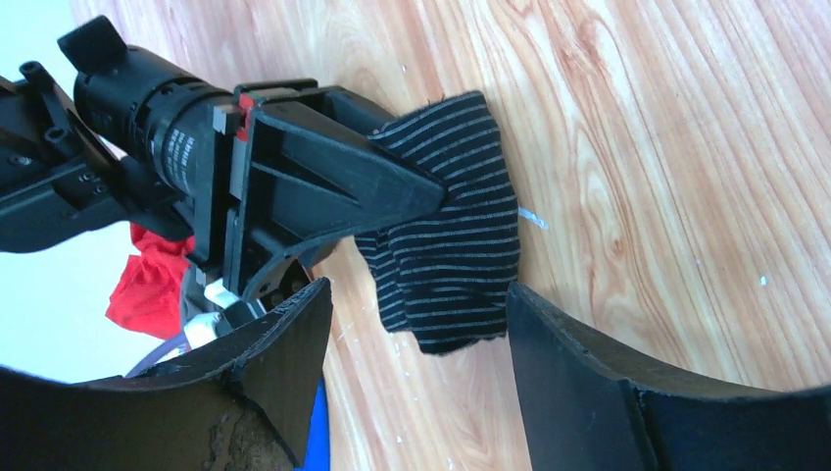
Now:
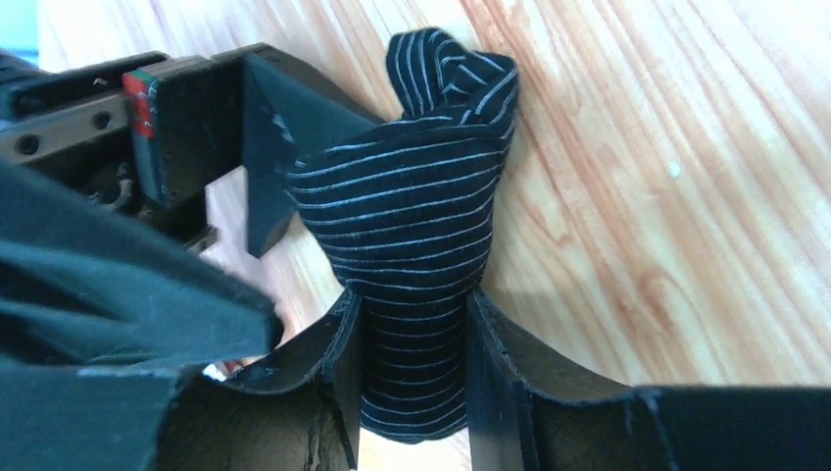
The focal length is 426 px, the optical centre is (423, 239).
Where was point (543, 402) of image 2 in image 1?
on the gripper
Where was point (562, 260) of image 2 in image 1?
[523, 29]
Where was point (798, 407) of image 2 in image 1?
on the gripper
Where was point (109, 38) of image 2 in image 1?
out of view
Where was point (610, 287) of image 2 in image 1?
[557, 42]
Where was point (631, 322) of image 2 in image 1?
[570, 67]
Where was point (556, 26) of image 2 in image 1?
out of view
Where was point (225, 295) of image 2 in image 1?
moved
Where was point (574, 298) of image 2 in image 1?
[530, 60]
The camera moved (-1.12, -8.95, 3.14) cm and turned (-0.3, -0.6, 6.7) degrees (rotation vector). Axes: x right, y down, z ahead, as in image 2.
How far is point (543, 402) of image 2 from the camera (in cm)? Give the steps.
Match in image 1: it moves with the camera, so can't triangulate
Depth: about 5.6 cm
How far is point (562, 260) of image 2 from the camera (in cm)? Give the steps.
Match in image 1: (523, 29)
Lens distortion: small
Without the rotation = (523, 29) rotated by (0.3, 0.6, -6.7) degrees = (503, 15)
Shift in y = 15 - 260 = -245 px
Pixels from centre = 15 - 239 = -224 px
Depth = (focal length * move down - pixels from centre * move ahead) / shift = (426 * (-8.95) - (-224) * 3.14) / (-245) = (-3812.7 - (-703.36)) / (-245) = -3109.34 / (-245) = 12.7 cm
